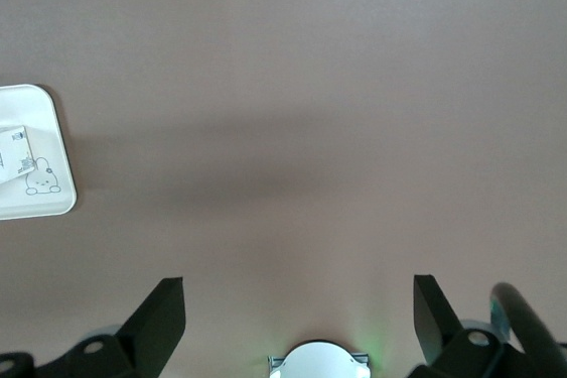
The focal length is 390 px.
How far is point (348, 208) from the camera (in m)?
0.653
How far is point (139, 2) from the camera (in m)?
0.583
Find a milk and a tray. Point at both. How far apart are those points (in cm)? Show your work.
Milk: pixel (12, 154), depth ~ 63.4 cm
Tray: pixel (45, 113), depth ~ 61.9 cm
Offset in the image plane ~ 9.4 cm
Depth offset = 63.4 - 61.9 = 1.5 cm
Total distance = sqrt(offset in the image plane**2 + depth offset**2) = sqrt(9.4**2 + 1.5**2) = 9.5 cm
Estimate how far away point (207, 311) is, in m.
0.704
